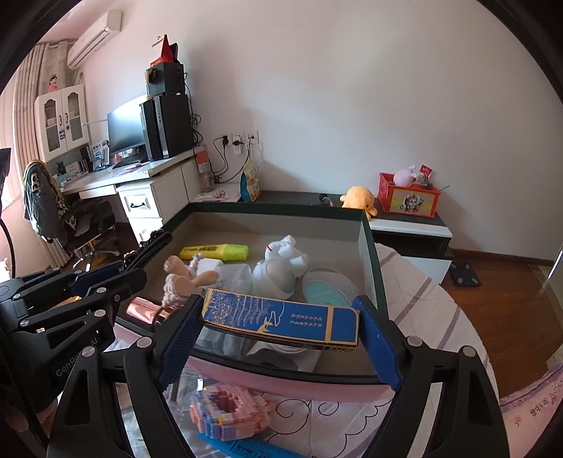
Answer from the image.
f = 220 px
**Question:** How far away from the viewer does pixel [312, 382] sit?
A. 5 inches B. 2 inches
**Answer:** A. 5 inches

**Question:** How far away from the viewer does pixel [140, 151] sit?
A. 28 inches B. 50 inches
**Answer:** B. 50 inches

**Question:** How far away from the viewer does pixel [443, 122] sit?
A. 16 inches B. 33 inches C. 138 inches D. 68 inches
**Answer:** B. 33 inches

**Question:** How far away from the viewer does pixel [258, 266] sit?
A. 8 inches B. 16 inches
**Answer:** A. 8 inches

